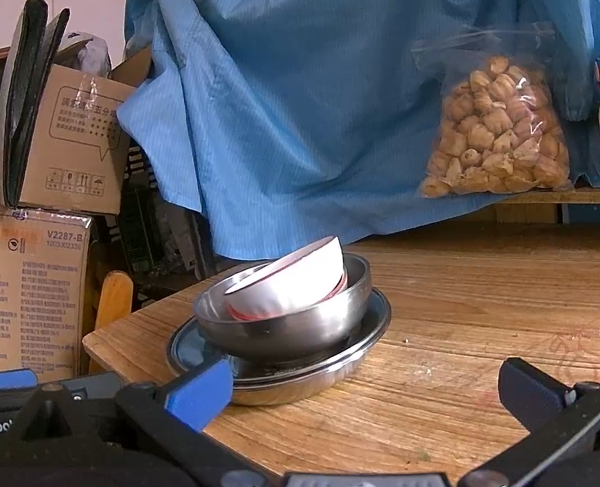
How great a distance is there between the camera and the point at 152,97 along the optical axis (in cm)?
51.4

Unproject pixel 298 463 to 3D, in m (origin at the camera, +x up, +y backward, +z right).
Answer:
(-0.109, -0.188, -0.004)

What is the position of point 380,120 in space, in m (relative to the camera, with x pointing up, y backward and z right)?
(0.171, -0.554, 0.107)

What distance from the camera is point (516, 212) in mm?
524

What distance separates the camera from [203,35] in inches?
21.12

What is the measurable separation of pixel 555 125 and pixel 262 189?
409mm

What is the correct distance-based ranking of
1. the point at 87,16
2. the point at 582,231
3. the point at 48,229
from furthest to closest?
1. the point at 87,16
2. the point at 48,229
3. the point at 582,231

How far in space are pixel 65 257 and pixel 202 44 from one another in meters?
0.345

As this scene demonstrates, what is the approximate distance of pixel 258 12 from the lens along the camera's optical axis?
1.655 feet

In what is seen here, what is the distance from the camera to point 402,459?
173 mm

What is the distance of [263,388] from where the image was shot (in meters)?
0.232

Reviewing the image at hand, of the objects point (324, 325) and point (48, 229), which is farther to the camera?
point (48, 229)

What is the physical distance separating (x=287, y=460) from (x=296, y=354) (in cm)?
7.1

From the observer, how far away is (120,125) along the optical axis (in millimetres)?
512

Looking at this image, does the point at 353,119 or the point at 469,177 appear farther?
the point at 353,119

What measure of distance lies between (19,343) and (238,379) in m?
0.437

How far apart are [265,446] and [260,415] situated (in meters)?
0.030

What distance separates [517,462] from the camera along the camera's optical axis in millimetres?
55

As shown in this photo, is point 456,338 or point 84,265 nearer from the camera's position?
point 456,338

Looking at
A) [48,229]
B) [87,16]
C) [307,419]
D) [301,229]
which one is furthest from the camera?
[87,16]

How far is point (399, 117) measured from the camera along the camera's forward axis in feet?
1.816

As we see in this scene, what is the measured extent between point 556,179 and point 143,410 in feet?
1.351

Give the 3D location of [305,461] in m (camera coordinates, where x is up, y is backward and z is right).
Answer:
(-0.107, -0.188, 0.000)
